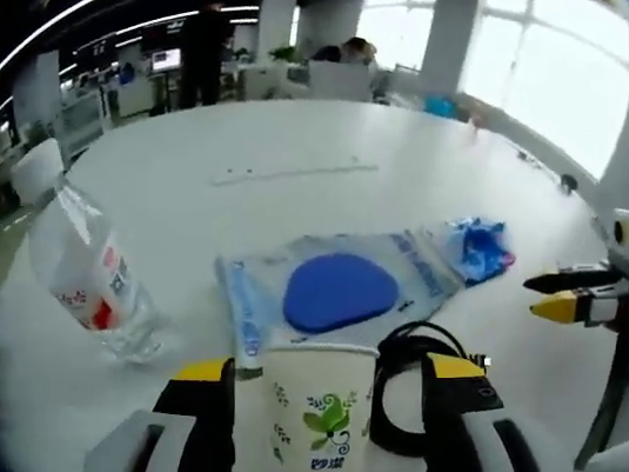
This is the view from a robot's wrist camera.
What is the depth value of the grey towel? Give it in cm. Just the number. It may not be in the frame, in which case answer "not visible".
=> not visible
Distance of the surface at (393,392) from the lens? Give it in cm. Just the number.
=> 16.2
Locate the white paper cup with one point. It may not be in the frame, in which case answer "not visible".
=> (320,417)
